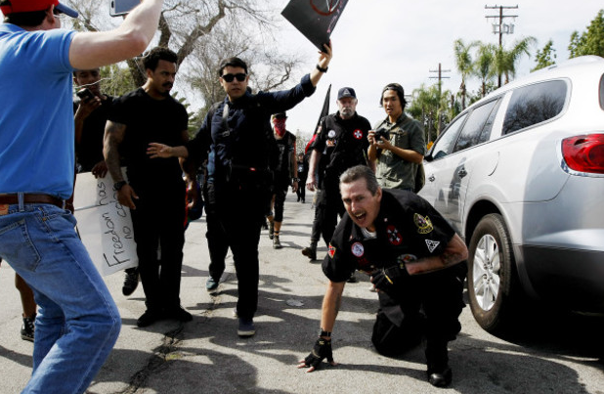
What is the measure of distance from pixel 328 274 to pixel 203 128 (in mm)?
1676

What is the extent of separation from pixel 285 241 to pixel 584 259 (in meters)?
5.19

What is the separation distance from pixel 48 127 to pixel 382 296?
2.11 metres

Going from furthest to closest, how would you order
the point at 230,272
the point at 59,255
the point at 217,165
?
1. the point at 230,272
2. the point at 217,165
3. the point at 59,255

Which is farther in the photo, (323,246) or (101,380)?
(323,246)

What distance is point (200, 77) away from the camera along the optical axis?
20.6m

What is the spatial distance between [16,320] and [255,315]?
1.84m

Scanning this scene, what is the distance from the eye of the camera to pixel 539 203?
8.19 ft

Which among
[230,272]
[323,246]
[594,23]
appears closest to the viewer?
[230,272]

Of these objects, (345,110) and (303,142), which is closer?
(345,110)

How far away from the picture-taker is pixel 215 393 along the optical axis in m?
2.33

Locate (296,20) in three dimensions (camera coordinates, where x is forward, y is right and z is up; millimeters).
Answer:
(2633, -32, 1040)

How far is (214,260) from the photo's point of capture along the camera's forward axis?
4131 millimetres

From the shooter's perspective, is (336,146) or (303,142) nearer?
(336,146)

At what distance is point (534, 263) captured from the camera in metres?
2.54

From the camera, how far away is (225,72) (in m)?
3.22

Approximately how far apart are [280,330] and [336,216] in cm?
187

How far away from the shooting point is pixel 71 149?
1846mm

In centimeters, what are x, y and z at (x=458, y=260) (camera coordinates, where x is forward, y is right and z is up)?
(251, 87, -35)

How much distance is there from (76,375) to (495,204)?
2565 mm

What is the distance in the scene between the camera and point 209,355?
2824mm

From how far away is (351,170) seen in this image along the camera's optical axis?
2.55 m

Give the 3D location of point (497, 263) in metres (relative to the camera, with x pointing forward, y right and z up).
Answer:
(2.94, 1.28, -0.43)
